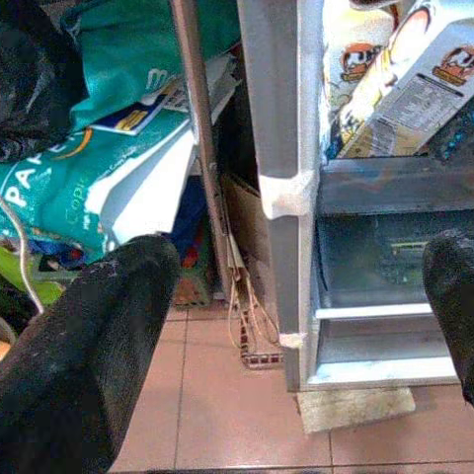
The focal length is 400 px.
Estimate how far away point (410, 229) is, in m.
0.500
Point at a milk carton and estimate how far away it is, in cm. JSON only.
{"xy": [450, 44], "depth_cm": 31.3}
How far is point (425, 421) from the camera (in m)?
0.736
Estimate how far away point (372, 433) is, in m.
0.734
